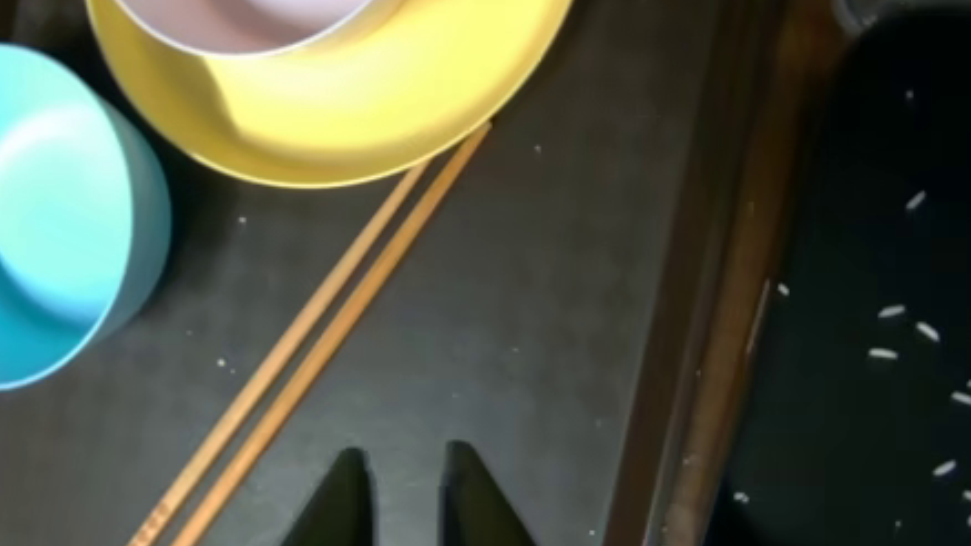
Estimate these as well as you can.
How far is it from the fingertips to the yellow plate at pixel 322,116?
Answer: Approx. 191 millimetres.
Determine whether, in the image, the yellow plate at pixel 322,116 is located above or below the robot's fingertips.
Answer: Above.
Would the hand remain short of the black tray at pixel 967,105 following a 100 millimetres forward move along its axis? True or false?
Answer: True.
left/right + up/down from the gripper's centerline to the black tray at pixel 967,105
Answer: Right 175 millimetres; up 19 millimetres.
